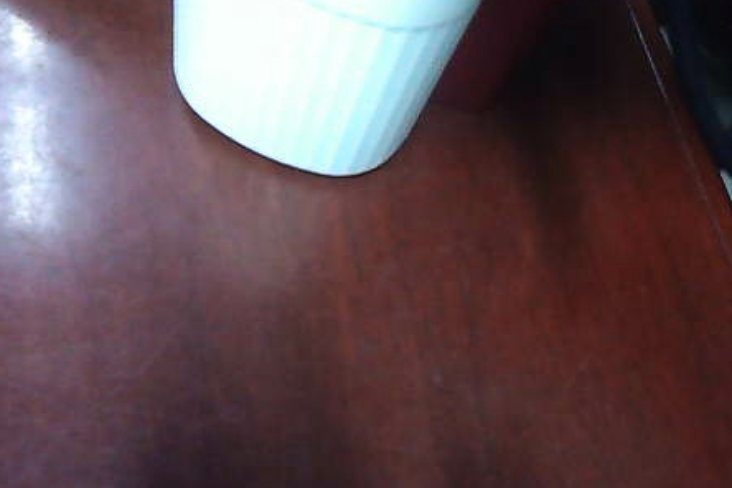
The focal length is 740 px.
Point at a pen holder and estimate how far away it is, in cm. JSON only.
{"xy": [315, 33], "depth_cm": 19.6}
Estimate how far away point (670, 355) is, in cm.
26.3
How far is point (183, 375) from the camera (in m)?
0.220
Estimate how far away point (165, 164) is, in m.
0.245
